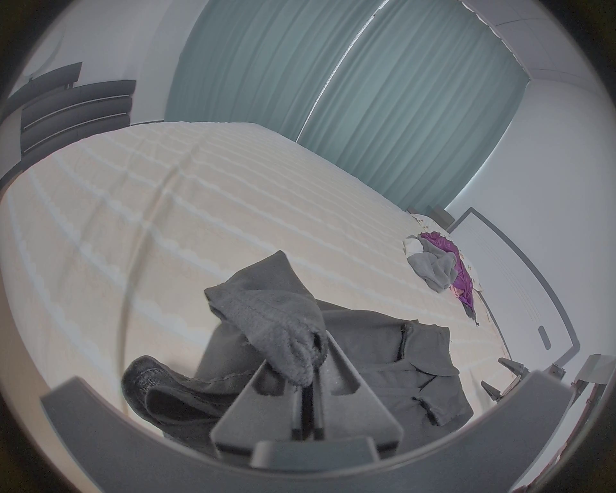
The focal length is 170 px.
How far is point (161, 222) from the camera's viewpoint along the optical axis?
0.584 ft

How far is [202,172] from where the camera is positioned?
297 mm

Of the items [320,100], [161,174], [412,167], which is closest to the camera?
[161,174]

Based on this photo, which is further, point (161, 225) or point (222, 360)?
point (161, 225)

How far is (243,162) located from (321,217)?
274 mm

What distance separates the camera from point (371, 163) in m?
1.39

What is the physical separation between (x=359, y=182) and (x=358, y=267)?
984 millimetres

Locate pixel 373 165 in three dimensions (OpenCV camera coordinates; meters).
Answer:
(0.609, -0.763, 1.394)

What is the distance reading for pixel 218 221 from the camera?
23.4 centimetres

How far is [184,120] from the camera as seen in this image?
1.26 m

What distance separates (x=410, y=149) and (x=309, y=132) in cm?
93.6

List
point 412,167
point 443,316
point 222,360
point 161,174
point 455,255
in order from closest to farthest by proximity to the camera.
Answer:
point 222,360 → point 161,174 → point 443,316 → point 455,255 → point 412,167

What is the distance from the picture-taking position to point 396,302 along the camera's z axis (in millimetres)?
311

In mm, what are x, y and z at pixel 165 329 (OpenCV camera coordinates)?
(-127, 74, 111)

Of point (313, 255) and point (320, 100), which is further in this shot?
point (320, 100)

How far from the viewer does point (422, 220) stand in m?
1.23

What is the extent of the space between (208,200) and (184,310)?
193 millimetres

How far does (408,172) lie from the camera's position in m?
1.37

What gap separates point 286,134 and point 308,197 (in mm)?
1255

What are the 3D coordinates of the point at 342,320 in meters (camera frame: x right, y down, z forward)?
(0.043, 0.090, 0.192)

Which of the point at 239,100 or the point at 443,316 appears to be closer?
the point at 443,316

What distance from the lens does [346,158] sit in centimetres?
139.7

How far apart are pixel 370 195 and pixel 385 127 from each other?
2.630 ft
